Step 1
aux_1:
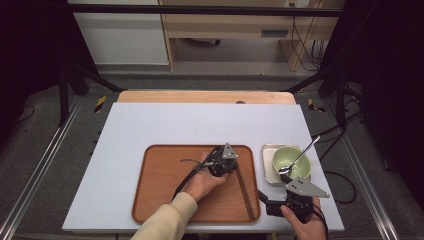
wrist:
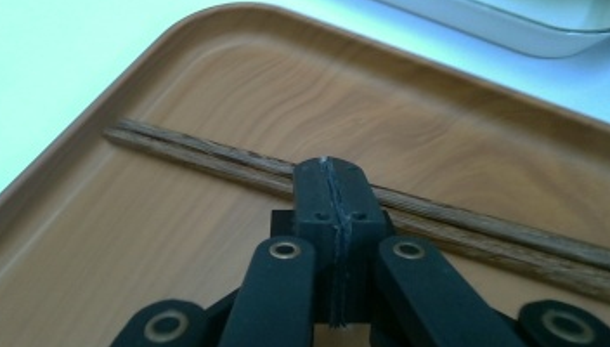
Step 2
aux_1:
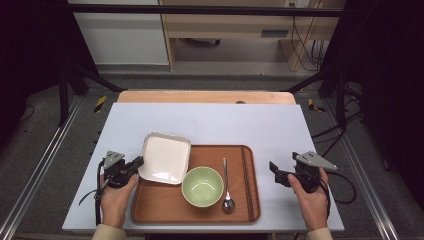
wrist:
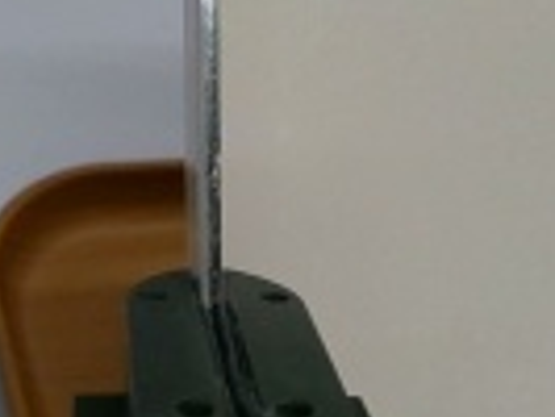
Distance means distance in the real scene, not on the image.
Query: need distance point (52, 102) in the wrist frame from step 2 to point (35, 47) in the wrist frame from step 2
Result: 2.4 centimeters
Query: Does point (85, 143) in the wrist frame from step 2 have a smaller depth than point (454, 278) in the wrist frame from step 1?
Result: nope
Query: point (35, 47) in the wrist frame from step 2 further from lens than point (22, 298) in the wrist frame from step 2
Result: yep
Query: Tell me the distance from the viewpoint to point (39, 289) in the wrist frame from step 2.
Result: 18.1 centimeters
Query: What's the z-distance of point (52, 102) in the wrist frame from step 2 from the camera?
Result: 23.1 centimeters
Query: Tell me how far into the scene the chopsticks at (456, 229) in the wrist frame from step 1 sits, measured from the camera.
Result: 11.2 centimeters
